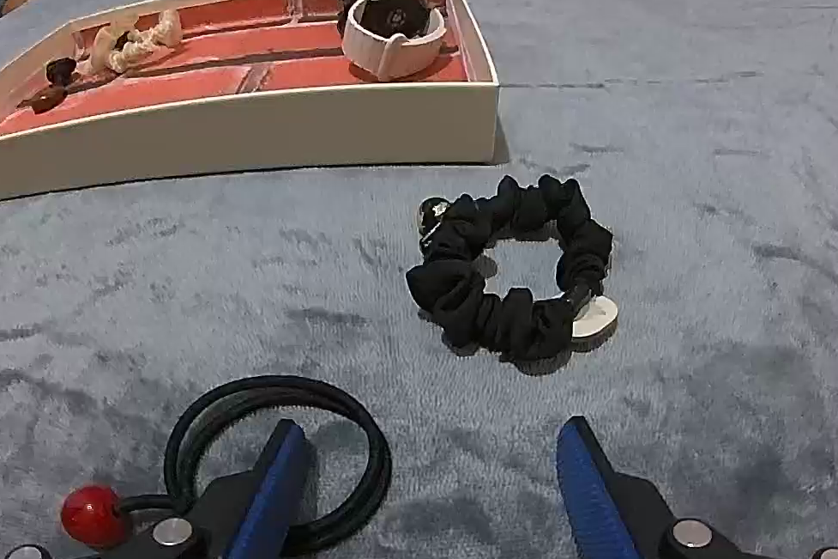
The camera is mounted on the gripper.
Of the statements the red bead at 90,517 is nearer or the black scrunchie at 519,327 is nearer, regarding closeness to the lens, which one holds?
The red bead is nearer.
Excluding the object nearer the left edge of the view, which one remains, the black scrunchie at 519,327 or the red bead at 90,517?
The black scrunchie.
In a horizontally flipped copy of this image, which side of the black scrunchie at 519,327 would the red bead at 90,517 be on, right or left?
Right.
